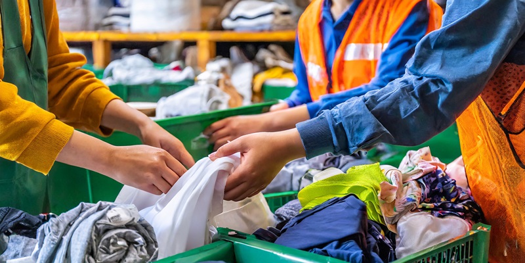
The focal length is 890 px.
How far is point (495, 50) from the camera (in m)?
1.439
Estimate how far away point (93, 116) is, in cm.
180.6
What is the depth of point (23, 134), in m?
1.449
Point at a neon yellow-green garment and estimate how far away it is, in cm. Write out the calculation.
Position in the image: (347, 186)
Opposite edges: (298, 193), (386, 180)
Size in the image = sqrt((386 - 298)^2 + (193 - 180)^2) = 89 px
Real size ≈ 16.0 cm
Distance from the camera = focal length * real size / size in the image = 890 * 16.0 / 89 = 160.0 cm
